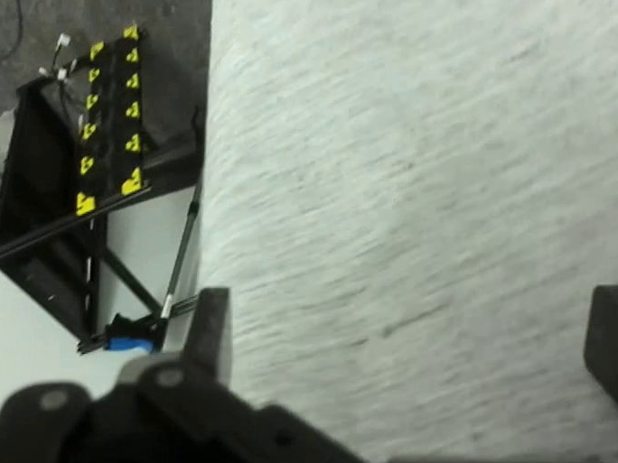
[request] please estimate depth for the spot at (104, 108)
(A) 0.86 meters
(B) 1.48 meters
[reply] (B)
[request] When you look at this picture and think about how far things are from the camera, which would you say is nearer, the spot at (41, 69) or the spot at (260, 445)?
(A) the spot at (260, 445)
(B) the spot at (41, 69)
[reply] (A)
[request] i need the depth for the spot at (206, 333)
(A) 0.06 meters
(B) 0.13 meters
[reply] (B)
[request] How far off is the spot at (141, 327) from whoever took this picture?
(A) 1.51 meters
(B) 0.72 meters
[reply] (A)
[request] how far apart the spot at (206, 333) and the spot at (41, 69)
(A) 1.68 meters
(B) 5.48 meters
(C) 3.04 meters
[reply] (A)
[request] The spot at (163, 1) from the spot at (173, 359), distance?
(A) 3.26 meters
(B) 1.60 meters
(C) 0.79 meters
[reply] (B)
